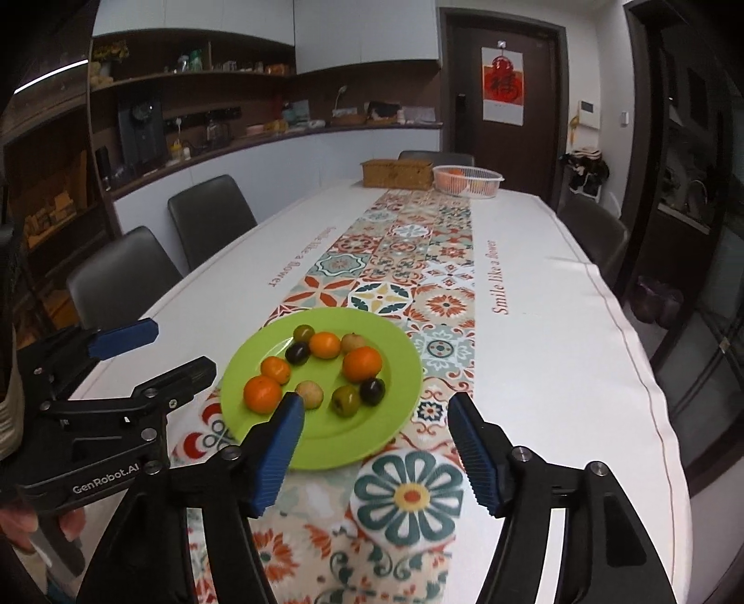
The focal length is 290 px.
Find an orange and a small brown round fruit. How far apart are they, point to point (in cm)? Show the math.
Orange: pixel (362, 364), depth ~ 28.2 cm
Small brown round fruit: pixel (311, 393), depth ~ 26.7 cm
Gap across the image ~ 5.7 cm
Depth gap = 28.2 - 26.7 = 1.5 cm
Distance = sqrt(gap across the image**2 + depth gap**2) = sqrt(5.7**2 + 1.5**2) = 5.9 cm
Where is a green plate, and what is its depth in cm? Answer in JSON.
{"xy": [331, 441], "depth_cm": 23.9}
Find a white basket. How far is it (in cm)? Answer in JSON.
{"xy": [476, 183], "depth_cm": 86.7}
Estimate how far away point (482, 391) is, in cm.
28.8
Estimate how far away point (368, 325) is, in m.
0.354
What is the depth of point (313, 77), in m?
1.656
